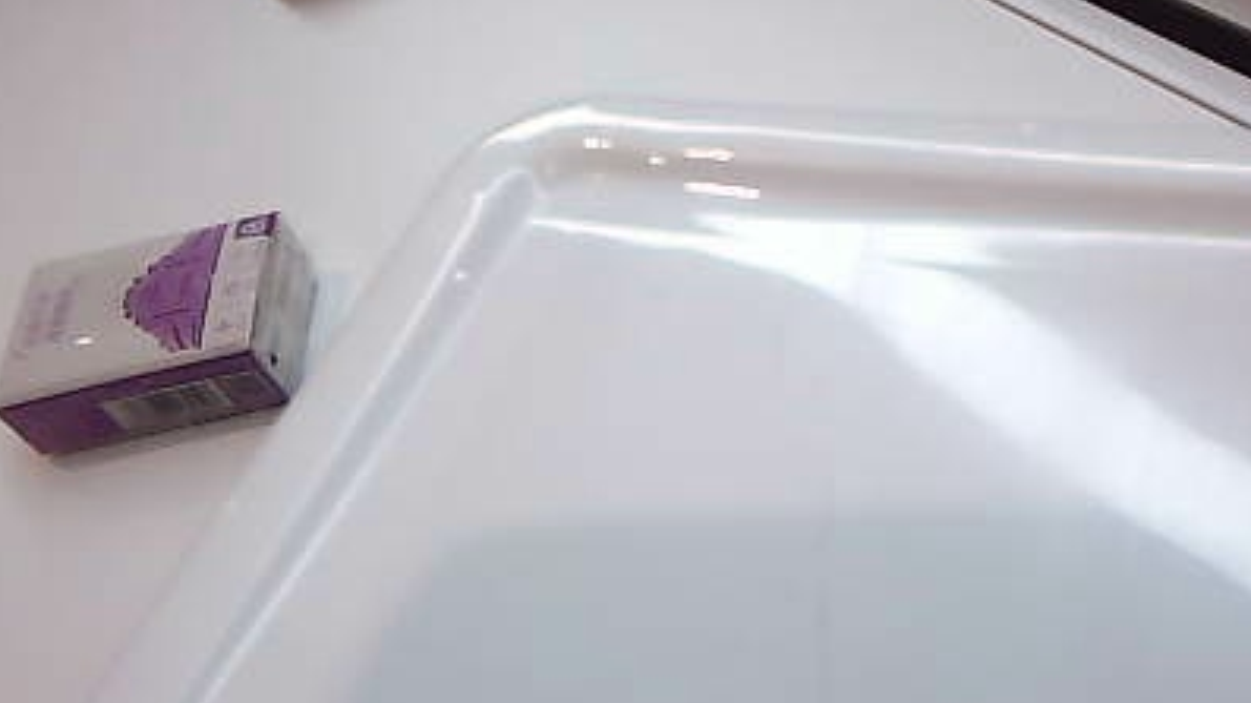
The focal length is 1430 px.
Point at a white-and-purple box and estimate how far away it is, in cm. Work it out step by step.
Position in the image: (140, 338)
Edges: (131, 247), (173, 428)
Size in the image = sqrt((173 - 131)^2 + (428 - 247)^2) = 186 px
Physical size: about 5.4 cm
Distance from the camera = focal length * physical size / size in the image = 1430 * 5.4 / 186 = 41.5 cm
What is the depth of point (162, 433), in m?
0.397
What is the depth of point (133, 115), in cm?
50.5
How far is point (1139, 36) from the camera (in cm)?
39.8
